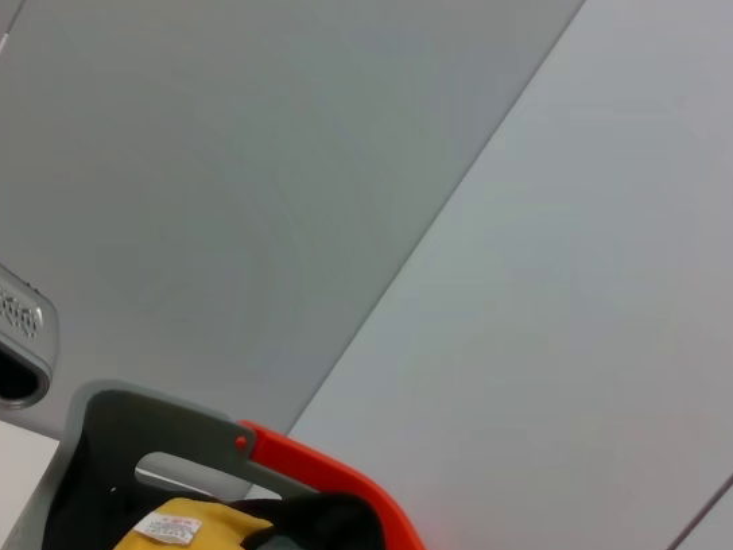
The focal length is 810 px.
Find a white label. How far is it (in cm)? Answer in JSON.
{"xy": [182, 537], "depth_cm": 46.0}
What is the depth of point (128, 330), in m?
0.738
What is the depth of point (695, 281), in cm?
49.5
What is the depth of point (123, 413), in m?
0.509
